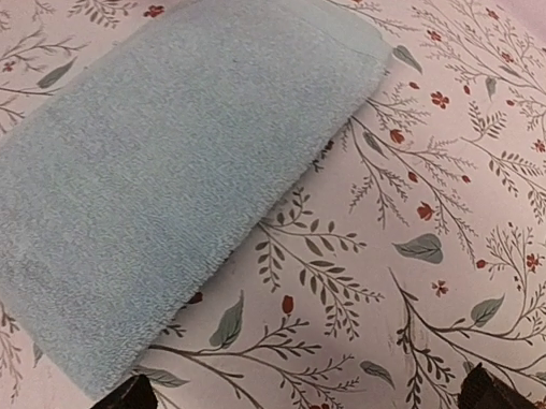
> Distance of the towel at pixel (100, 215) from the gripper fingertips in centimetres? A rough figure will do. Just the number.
15
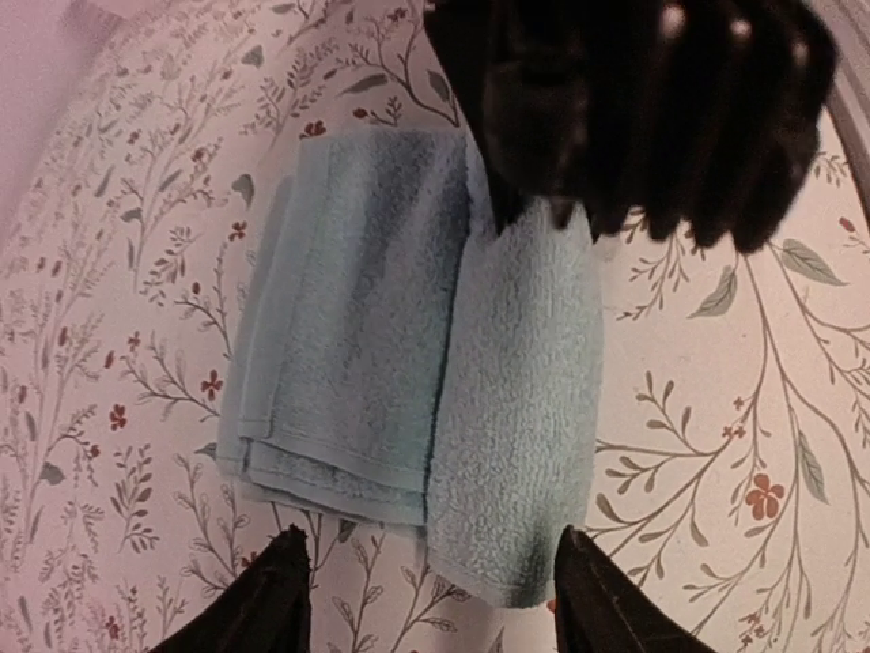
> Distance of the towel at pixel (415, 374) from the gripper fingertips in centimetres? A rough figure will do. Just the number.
7
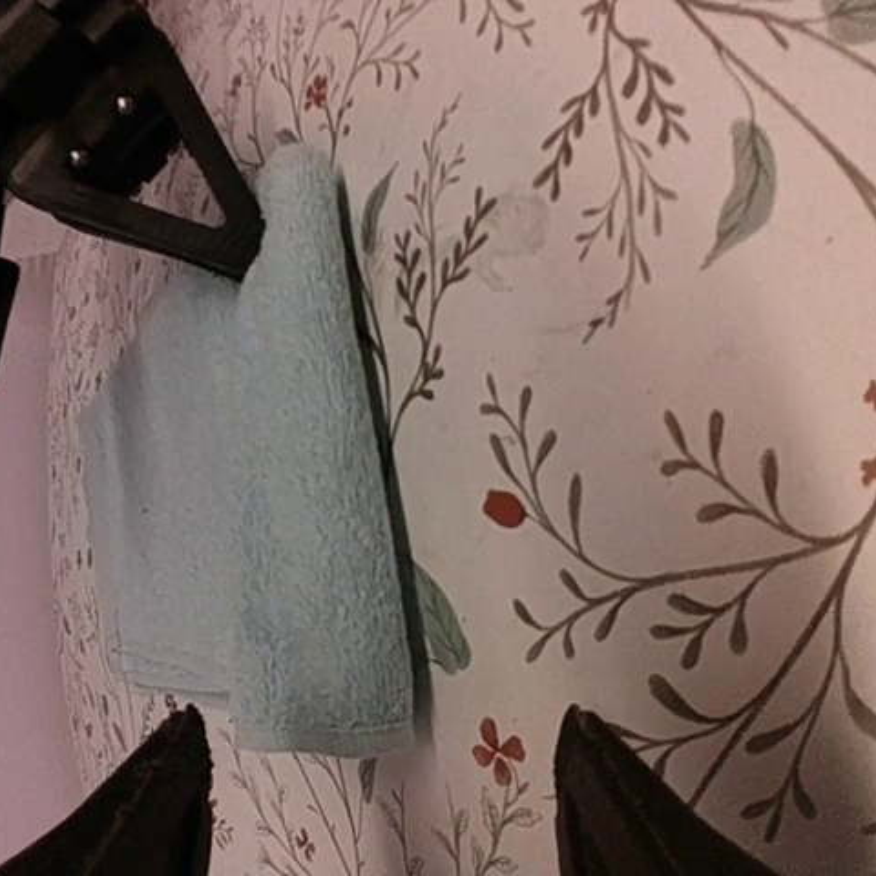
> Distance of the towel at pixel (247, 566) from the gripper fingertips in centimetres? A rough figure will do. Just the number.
7
